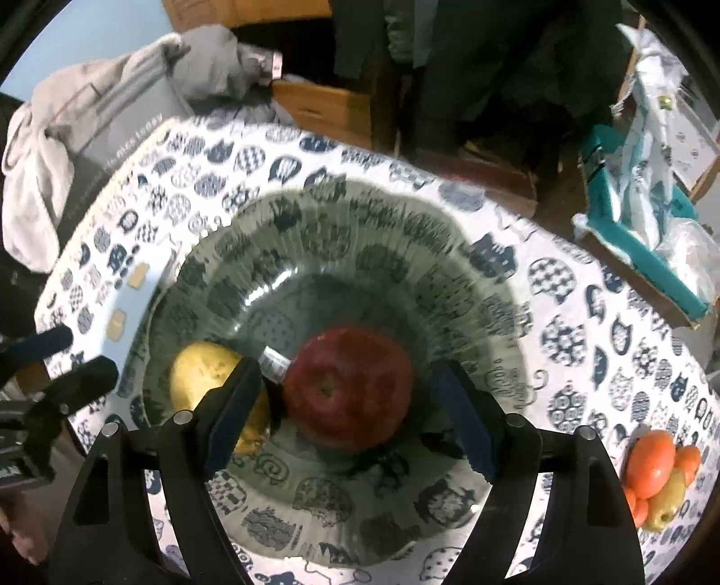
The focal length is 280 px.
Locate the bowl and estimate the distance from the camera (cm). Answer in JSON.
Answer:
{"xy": [360, 225], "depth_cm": 21.8}

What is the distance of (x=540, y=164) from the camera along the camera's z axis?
1.539 feet

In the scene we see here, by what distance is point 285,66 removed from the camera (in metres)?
0.607

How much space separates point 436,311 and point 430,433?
84mm

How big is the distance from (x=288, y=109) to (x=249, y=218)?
664mm

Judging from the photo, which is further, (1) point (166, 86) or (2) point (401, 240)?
(1) point (166, 86)

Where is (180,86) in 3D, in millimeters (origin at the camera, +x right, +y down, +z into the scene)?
(-375, -460, 408)

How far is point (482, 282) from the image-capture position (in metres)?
0.188

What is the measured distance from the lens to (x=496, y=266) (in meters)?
0.190

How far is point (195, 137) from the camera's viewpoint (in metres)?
0.286

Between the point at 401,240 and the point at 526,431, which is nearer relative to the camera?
the point at 526,431

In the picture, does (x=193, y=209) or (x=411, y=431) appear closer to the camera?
(x=411, y=431)

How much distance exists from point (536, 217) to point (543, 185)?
8.1 centimetres

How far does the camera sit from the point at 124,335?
20.4cm

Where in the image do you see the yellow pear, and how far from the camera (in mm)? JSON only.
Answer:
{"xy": [203, 365], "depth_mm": 143}

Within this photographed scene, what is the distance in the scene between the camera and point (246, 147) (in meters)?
0.263

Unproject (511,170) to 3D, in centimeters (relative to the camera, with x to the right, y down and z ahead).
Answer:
(37.2, -27.4, 50.8)

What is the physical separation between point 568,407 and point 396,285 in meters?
0.158

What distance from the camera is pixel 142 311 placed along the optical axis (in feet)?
0.702

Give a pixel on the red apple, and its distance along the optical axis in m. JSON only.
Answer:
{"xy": [349, 389], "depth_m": 0.124}
